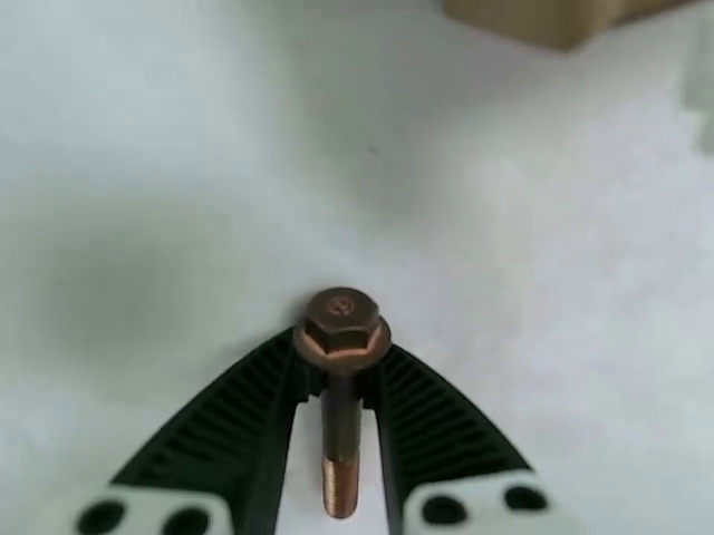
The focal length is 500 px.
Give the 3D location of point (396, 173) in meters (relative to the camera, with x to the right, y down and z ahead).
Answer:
(0.008, -0.020, 0.109)

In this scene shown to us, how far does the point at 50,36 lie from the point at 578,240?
11.7 cm

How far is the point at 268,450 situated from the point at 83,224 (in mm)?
66

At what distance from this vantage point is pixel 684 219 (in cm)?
11.4

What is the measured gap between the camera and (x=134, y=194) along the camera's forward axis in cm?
11.0

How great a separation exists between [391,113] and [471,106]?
0.64 inches

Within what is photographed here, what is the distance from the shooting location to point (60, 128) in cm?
10.3

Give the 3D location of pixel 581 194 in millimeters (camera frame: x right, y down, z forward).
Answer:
(49, -16, 111)

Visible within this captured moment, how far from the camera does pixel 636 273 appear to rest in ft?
0.397

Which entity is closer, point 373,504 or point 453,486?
point 453,486

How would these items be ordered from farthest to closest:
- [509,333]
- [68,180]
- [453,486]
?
[509,333] > [68,180] > [453,486]

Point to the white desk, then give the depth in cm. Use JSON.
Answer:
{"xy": [169, 167], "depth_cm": 10.7}

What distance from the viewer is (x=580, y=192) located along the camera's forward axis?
0.365ft

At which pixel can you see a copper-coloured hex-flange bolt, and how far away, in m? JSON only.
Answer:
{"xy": [343, 326], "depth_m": 0.114}

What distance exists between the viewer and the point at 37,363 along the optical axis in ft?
0.432

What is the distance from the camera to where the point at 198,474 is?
0.085 meters

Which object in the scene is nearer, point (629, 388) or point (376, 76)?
point (376, 76)

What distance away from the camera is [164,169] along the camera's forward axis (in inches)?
4.22

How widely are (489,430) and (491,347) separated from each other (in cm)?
3.9

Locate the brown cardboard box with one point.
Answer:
[536, 17]
